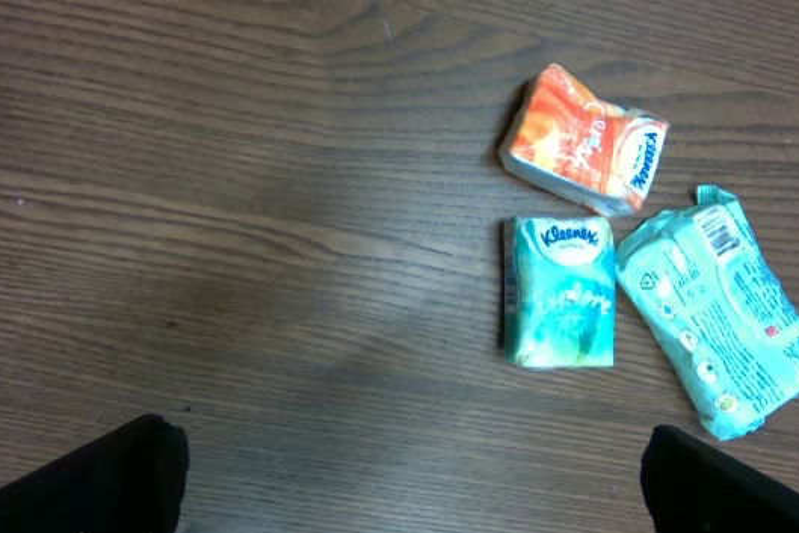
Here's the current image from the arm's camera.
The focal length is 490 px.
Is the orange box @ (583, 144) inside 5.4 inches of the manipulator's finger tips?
No.
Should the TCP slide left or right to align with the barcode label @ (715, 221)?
Right.
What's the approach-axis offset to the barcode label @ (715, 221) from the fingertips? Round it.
About 7 inches.
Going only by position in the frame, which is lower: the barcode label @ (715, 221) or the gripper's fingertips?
The gripper's fingertips.
